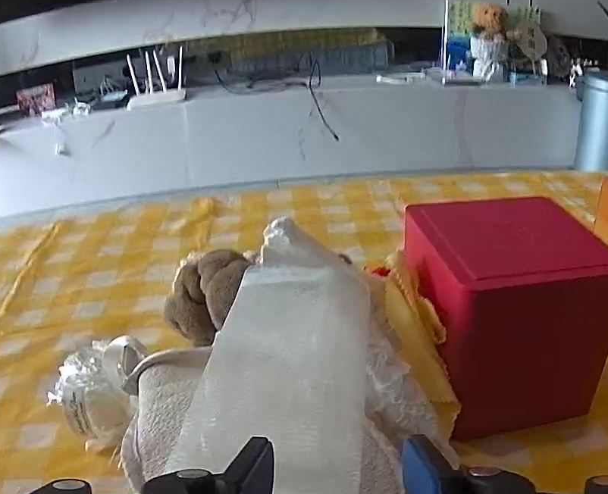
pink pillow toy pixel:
not in view
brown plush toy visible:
true
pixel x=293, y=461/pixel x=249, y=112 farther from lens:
pixel x=249, y=112
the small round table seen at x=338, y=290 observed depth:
not in frame
